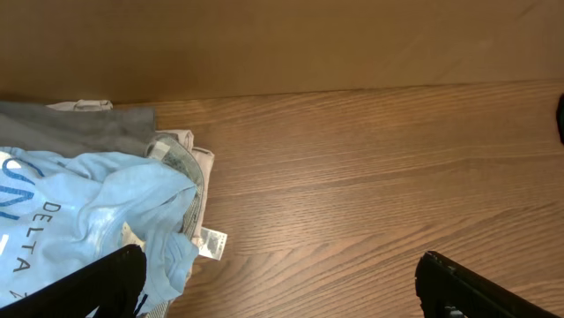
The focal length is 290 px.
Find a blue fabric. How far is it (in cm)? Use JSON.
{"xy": [71, 199], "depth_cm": 28.2}
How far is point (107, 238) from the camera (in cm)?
28.6
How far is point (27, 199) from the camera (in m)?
0.276
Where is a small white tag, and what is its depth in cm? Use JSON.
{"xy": [212, 238], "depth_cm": 39.9}
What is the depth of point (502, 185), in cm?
51.9
